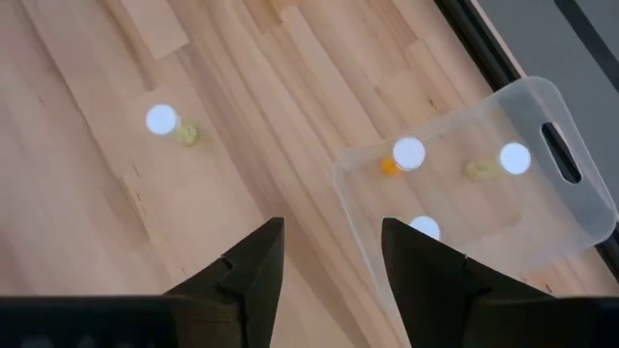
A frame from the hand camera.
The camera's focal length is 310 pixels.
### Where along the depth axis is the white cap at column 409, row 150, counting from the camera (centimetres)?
around 26.1cm

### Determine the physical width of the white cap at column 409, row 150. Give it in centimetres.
around 2.7cm

